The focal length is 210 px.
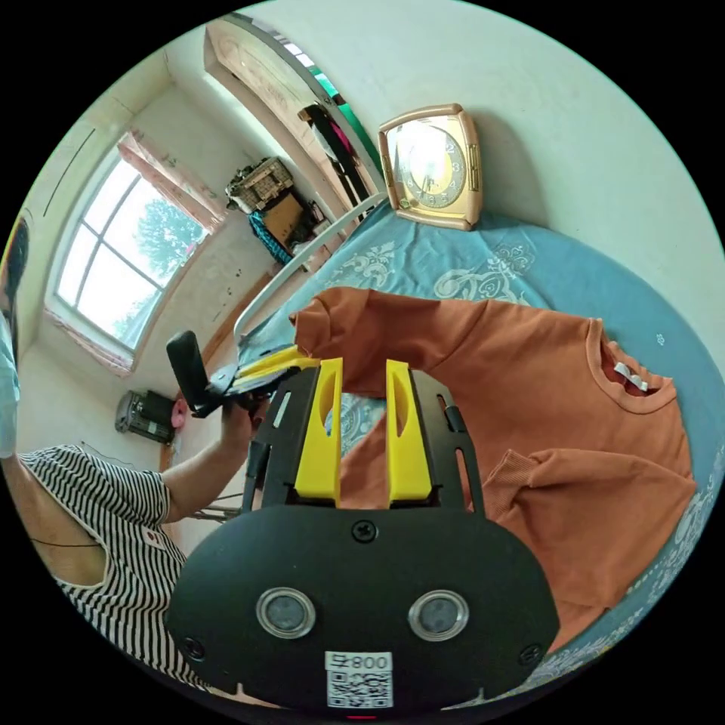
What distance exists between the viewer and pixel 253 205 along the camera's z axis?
131.7 centimetres

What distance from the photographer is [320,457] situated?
6.8 centimetres

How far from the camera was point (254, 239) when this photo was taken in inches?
83.53

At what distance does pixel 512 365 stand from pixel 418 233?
1.594ft

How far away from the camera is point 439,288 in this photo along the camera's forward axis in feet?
1.40

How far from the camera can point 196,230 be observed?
68.45 inches

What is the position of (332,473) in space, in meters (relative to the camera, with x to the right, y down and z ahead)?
(-0.010, 0.035, 0.064)

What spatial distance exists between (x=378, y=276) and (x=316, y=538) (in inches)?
23.17

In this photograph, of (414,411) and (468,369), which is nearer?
(414,411)

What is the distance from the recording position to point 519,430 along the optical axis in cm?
24.2

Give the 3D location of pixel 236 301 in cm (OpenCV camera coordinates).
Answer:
(-172.9, -89.3, 248.1)

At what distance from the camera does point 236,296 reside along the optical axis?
243.9cm

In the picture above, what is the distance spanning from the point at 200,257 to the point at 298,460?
9.813 ft

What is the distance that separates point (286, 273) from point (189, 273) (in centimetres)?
237.9

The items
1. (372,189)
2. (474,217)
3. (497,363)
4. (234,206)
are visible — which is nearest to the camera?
(497,363)

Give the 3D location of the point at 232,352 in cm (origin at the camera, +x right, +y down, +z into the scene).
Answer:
(-159.3, -18.5, 227.3)

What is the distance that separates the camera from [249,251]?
2186 millimetres

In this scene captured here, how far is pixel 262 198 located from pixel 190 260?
1354 mm

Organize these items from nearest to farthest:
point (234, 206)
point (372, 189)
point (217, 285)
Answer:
point (372, 189) < point (234, 206) < point (217, 285)

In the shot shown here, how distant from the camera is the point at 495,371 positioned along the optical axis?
290mm

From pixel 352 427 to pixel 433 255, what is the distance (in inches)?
17.94

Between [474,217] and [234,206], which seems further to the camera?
[234,206]

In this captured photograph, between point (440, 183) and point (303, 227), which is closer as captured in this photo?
point (440, 183)
